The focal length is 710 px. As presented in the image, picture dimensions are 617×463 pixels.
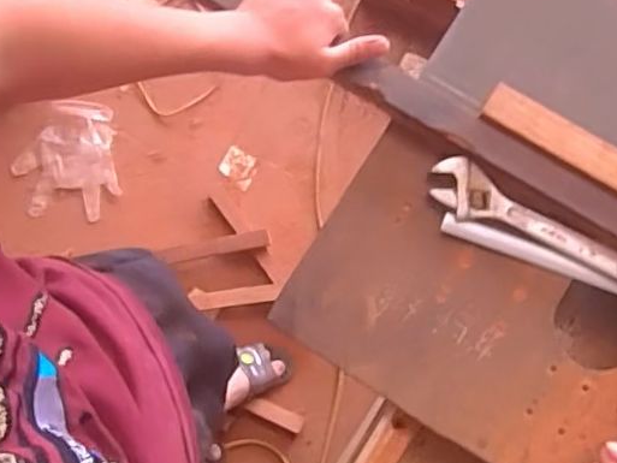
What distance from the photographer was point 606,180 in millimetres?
616

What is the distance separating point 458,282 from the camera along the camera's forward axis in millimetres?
621

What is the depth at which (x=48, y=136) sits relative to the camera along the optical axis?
1514 millimetres

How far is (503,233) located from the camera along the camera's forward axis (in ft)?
2.049

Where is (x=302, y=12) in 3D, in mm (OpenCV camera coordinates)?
(-6, -186, 609)

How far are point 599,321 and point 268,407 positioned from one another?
87.9cm

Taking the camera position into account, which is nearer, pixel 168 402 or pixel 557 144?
pixel 168 402

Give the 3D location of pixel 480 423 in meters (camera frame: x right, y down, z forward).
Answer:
(0.143, 0.161, 0.602)

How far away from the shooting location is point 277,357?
56.95 inches

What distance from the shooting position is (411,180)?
0.635m

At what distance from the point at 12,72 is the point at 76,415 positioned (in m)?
0.202

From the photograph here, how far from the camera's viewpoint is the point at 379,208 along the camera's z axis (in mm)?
636

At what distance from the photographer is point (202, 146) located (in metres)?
1.528

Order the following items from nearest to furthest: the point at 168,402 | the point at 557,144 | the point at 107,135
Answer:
1. the point at 168,402
2. the point at 557,144
3. the point at 107,135

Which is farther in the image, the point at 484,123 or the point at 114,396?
the point at 484,123

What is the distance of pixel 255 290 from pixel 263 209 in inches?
7.43

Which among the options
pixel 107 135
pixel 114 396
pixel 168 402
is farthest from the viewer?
pixel 107 135

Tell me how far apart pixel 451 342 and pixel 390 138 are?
0.608 ft

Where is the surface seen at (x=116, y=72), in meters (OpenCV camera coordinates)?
(-0.132, -0.109, 0.486)

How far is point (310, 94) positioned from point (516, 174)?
916mm

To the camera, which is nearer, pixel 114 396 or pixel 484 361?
pixel 114 396

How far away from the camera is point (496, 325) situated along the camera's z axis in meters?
0.614

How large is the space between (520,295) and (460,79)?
8.08 inches
